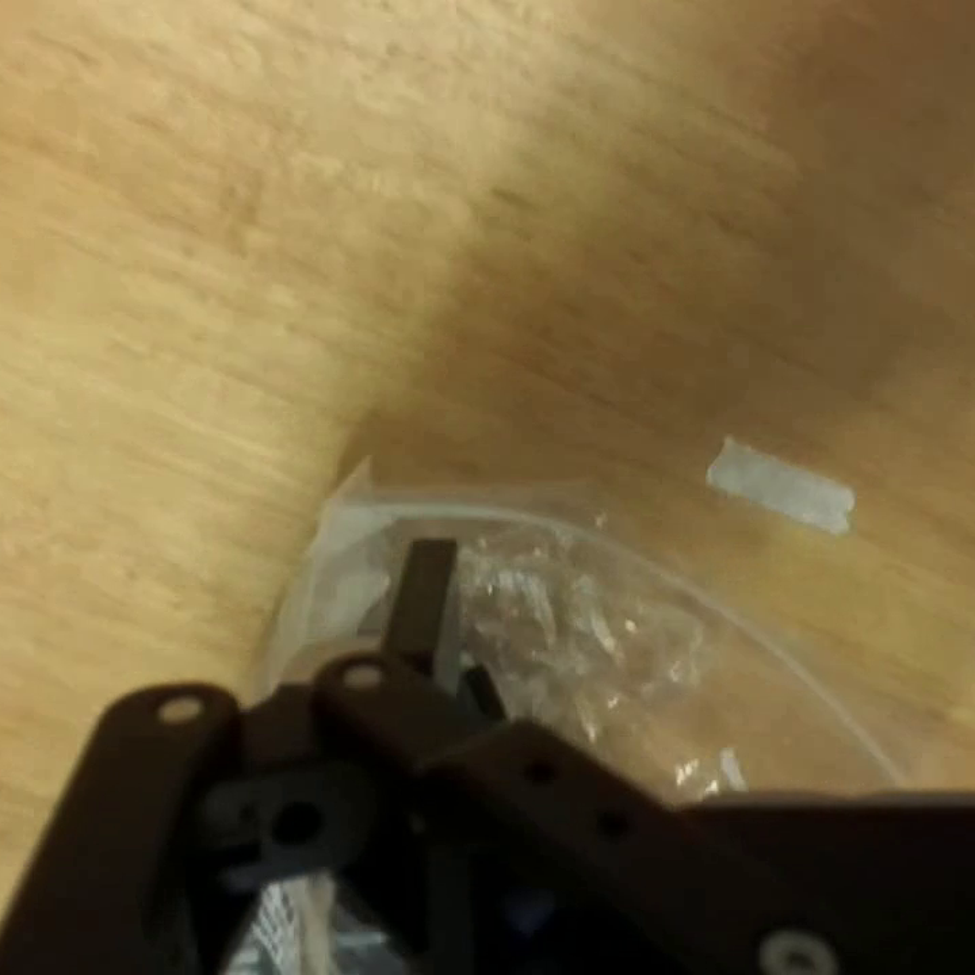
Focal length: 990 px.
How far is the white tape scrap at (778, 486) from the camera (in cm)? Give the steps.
Actual span ≈ 3.9 cm
Edge pixels: (715, 460), (848, 516)
Apparent span = √((848 - 715)² + (516 - 460)²) = 144 px
Distance = focal length · actual span / apparent span = 990 · 3.9 / 144 = 26.8 cm
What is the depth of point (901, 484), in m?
0.259
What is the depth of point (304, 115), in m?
0.219
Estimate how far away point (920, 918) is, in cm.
8.2
